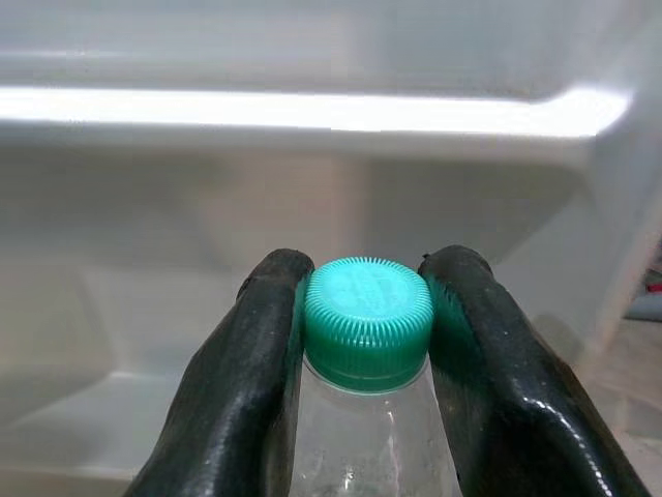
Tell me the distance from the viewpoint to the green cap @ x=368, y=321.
Estimated at 7.9 centimeters.

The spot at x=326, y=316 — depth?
8.2 centimeters, roughly.

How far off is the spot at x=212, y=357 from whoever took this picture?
It's roughly 6.2 centimeters from the lens.

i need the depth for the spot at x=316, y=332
Maybe 8.3 centimeters.

